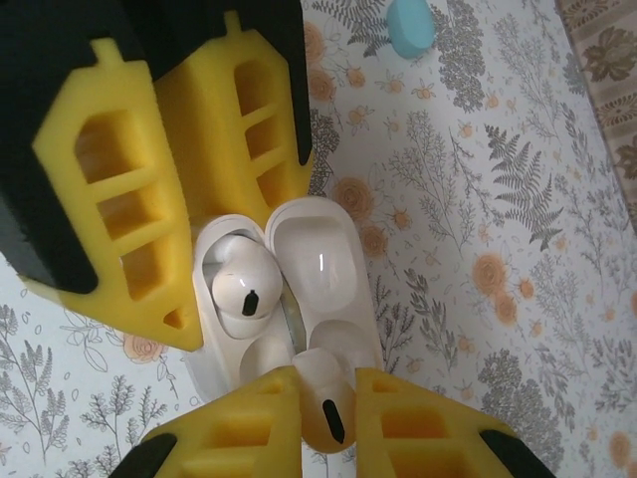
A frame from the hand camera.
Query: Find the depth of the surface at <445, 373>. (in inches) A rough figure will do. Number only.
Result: 14
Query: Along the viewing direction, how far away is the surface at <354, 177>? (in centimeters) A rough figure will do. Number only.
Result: 35
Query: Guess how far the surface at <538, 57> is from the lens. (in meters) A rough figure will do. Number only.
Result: 0.48
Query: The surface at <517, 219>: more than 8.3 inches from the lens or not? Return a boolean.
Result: true
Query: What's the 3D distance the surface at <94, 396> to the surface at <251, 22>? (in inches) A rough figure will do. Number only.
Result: 11
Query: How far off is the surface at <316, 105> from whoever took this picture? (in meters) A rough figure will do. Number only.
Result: 0.34
